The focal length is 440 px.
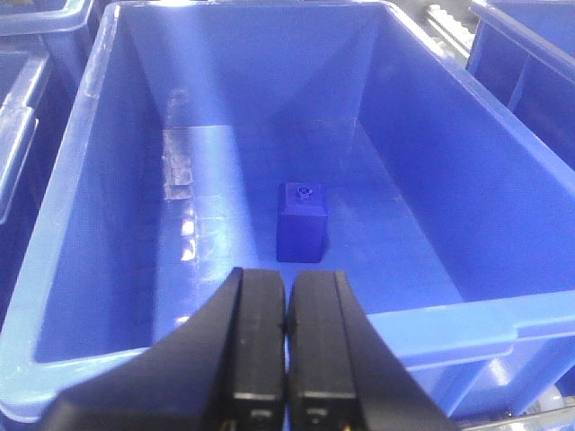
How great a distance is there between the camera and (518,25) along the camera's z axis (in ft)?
1.709

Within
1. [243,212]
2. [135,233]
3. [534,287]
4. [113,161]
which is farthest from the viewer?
[243,212]

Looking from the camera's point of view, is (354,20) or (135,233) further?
(354,20)

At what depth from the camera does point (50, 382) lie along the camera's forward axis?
0.607 ft

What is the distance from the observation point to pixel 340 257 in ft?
1.515

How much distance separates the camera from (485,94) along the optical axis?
1.288 ft

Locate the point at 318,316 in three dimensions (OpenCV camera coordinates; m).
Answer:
(0.009, 0.026, 0.096)

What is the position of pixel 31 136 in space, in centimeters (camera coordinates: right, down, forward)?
(-18.8, -4.7, 34.3)

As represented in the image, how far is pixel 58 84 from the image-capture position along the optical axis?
44.3 cm

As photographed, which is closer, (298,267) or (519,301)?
(519,301)

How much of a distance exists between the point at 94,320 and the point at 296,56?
0.428m

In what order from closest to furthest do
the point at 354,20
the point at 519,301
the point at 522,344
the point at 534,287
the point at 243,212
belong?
1. the point at 519,301
2. the point at 522,344
3. the point at 534,287
4. the point at 243,212
5. the point at 354,20

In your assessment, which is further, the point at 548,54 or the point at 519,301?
the point at 548,54

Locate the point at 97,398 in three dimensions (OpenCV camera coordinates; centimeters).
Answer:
(-2.4, 2.7, 6.0)

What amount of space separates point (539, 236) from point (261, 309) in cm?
29.6

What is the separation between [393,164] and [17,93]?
408 mm

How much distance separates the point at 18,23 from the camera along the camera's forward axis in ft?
1.383

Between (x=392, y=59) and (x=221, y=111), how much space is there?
0.778 feet

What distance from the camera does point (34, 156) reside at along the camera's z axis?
344mm

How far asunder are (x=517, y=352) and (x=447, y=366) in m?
0.052

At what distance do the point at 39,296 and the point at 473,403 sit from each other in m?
0.285

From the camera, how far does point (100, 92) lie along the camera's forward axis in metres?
0.369

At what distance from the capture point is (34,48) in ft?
1.411
